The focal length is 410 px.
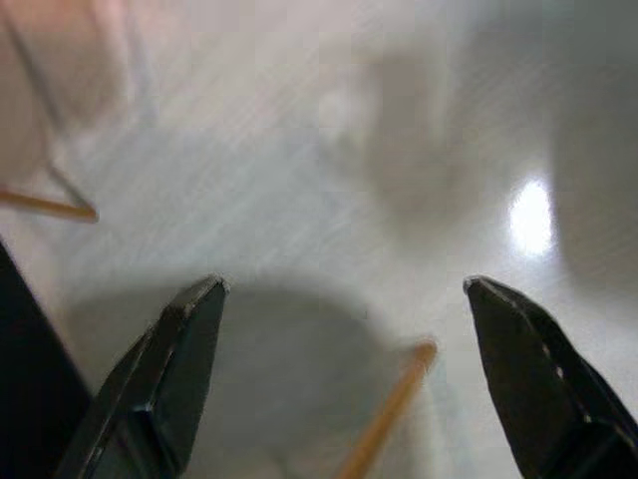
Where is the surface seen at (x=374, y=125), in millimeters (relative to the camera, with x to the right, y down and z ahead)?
(64, -135, 487)

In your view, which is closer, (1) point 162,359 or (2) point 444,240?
(1) point 162,359

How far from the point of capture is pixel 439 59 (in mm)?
445

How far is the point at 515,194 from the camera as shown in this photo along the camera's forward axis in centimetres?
43.2

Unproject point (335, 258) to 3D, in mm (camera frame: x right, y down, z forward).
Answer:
(18, 26, 527)

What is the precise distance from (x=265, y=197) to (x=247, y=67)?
0.174 meters

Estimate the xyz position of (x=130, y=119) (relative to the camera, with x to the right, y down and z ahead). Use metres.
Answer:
(-0.304, -0.190, 0.645)

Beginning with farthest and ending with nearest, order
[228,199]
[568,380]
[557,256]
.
[228,199], [557,256], [568,380]

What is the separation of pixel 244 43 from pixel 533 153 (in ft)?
1.257

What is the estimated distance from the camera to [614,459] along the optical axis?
0.229ft

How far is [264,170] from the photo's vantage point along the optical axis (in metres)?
0.558

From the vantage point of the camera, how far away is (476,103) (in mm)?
438

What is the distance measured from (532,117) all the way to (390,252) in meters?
0.211

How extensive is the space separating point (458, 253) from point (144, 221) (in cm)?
49.6

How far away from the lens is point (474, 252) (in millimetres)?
456

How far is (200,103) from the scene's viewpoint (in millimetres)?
583

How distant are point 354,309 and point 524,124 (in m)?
0.289

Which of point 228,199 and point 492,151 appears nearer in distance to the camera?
point 492,151

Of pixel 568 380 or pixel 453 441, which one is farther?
pixel 453 441

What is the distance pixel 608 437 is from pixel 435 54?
0.454 metres

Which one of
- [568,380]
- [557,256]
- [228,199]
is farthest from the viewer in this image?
[228,199]

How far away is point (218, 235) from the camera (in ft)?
1.980

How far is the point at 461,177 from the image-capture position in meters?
0.454
